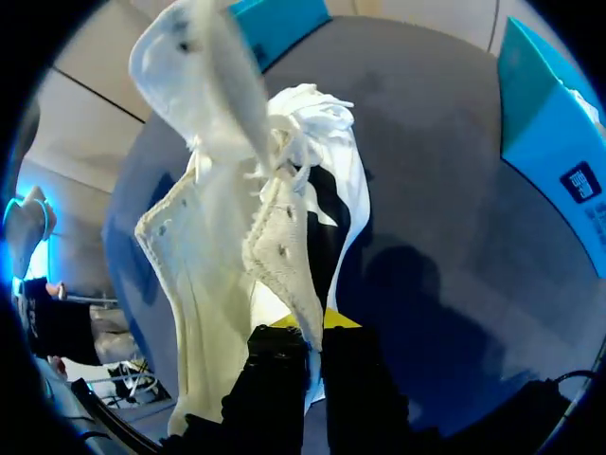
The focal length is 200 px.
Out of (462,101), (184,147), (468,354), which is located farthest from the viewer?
(184,147)

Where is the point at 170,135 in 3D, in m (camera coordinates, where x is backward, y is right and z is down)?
(-0.343, -0.350, -0.237)

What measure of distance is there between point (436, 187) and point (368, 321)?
146mm

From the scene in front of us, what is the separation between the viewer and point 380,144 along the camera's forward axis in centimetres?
19.3

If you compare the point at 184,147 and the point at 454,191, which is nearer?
the point at 454,191

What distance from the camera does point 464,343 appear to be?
0.134m

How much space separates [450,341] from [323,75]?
0.379 m

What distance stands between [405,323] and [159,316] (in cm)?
38.5

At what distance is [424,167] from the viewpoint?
17.6cm

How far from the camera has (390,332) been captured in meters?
0.161

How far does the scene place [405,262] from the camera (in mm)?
169

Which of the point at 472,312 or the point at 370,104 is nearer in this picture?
the point at 472,312

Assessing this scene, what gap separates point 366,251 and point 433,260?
6.5cm

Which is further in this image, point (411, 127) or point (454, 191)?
point (411, 127)

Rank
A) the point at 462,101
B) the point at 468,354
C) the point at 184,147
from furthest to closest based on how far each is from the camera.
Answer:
the point at 184,147 → the point at 462,101 → the point at 468,354

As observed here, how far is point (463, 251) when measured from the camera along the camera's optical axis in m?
0.153

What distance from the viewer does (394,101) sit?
0.196m

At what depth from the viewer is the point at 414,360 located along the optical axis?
148 millimetres

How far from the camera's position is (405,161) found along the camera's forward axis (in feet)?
0.599

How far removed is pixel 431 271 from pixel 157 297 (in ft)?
1.352

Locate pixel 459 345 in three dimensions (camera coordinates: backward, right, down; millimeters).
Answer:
(-136, 142, 111)

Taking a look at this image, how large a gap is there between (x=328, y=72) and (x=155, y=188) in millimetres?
399

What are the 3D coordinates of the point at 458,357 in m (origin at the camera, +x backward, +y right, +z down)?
(-0.133, 0.144, 0.125)
